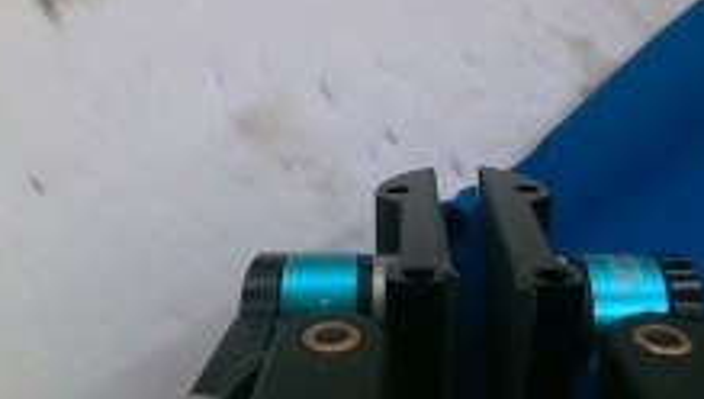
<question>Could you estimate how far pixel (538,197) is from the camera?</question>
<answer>Around 3.8in.</answer>
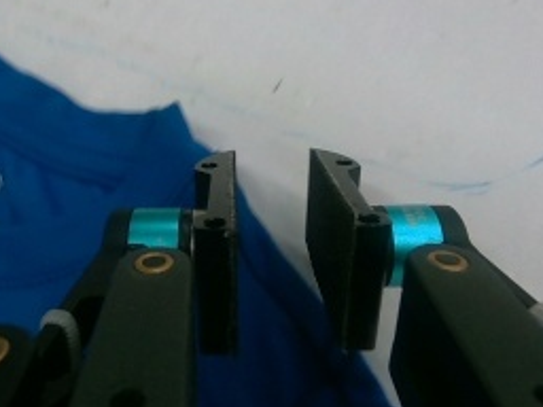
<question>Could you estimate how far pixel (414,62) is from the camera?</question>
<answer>Around 5.4in.</answer>
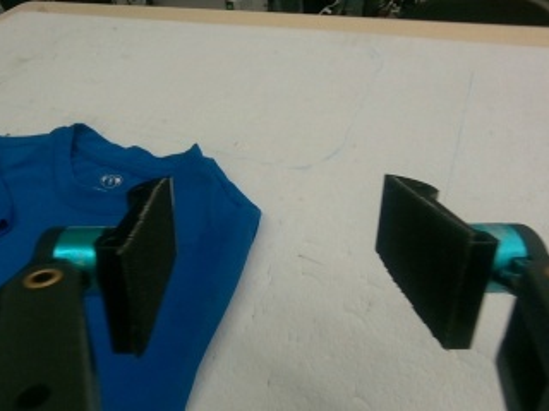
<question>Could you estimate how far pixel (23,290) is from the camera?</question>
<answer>Around 2.4in.</answer>
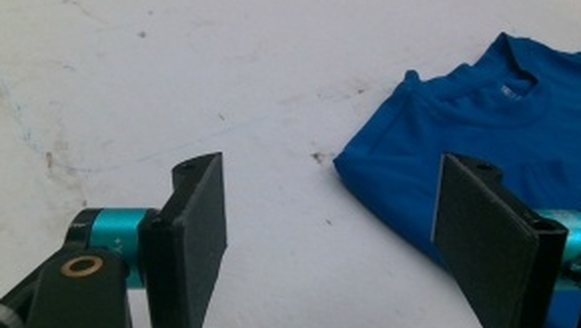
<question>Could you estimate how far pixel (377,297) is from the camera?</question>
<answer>Around 6.8in.</answer>
